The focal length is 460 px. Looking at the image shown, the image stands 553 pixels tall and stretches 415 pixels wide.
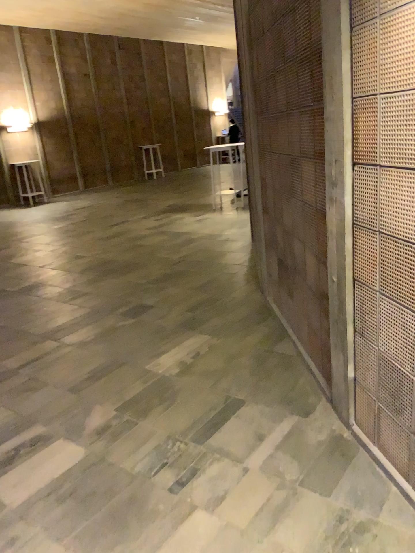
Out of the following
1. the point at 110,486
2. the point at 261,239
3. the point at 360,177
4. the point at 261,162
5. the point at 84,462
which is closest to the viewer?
the point at 360,177

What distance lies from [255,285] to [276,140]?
1.77 m

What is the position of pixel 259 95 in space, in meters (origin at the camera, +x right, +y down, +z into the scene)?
(0.38, -1.25, 3.28)

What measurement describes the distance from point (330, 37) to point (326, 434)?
1821 mm

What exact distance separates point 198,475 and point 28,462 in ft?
2.96

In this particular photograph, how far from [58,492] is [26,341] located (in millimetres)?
1967

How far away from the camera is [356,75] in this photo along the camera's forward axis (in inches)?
69.1

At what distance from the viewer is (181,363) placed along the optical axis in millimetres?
3180

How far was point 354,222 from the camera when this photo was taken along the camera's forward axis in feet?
6.28

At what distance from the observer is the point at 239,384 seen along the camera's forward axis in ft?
9.29

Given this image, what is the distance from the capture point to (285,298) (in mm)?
3387

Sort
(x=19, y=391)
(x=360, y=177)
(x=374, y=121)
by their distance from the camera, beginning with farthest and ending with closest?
(x=19, y=391)
(x=360, y=177)
(x=374, y=121)

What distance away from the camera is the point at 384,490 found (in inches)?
75.4

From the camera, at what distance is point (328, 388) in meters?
2.49

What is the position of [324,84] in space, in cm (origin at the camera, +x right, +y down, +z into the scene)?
(51, -80, 198)

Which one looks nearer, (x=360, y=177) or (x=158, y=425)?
(x=360, y=177)

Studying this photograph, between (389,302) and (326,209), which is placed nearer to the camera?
(389,302)

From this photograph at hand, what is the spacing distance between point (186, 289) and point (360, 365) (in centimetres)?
272

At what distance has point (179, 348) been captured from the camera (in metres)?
3.41

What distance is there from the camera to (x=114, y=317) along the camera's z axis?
4113 millimetres

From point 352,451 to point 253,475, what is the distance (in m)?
0.48

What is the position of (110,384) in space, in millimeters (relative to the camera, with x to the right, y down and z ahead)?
(-629, 746, 3002)

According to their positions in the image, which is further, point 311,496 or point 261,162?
point 261,162
